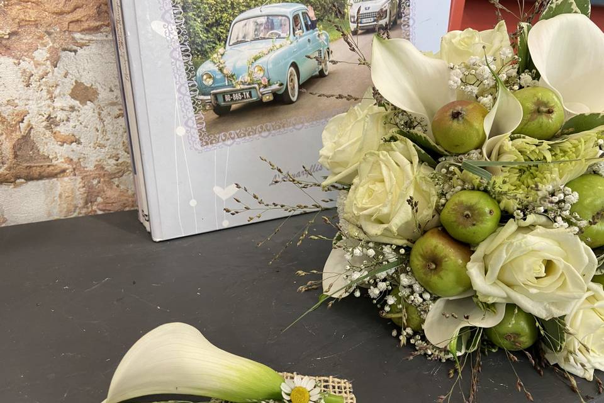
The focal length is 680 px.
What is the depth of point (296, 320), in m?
0.48
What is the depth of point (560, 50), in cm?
44.0
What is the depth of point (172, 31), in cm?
52.8
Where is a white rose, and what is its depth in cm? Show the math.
Position in the image: (533, 269)
Endpoints: (467, 264), (593, 272)
Apparent span = sqrt((593 - 467)**2 + (272 - 264)**2) = 126 px
True span ~ 7.5 cm
Distance from the camera = focal length * true span / apparent span = 680 * 7.5 / 126 = 40.5 cm
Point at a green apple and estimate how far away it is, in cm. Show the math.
Position in the image: (441, 263)
Endpoints: (423, 234), (458, 293)
Apparent span = sqrt((458 - 423)**2 + (293 - 234)**2) = 69 px
True span ~ 4.3 cm
Distance from the camera = focal length * true span / apparent span = 680 * 4.3 / 69 = 42.4 cm
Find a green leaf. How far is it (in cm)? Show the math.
Position in the image: (348, 285)
Endpoints: (281, 332), (397, 260)
Apparent span = sqrt((397 - 281)**2 + (332 - 260)**2) = 137 px
True span ~ 9.0 cm
Distance from the camera = focal length * true span / apparent span = 680 * 9.0 / 137 = 44.7 cm
